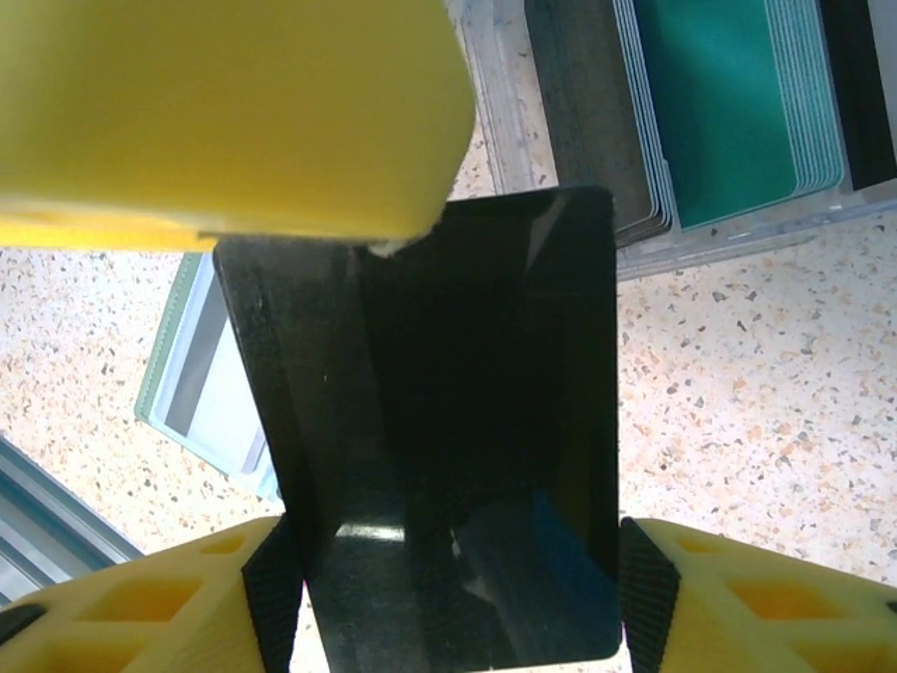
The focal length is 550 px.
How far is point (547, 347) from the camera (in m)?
0.077
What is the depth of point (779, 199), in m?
0.122
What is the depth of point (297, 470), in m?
0.083
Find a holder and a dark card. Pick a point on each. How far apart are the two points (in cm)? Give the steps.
Holder: at (210, 401), depth ≈ 23.4 cm
Dark card: at (435, 421), depth ≈ 8.1 cm
Gap in the image plane ≈ 10.1 cm
Depth gap = 23.4 - 8.1 = 15.3 cm
Distance = √(gap in the image plane² + depth gap²) = √(10.1² + 15.3²) = 18.3 cm
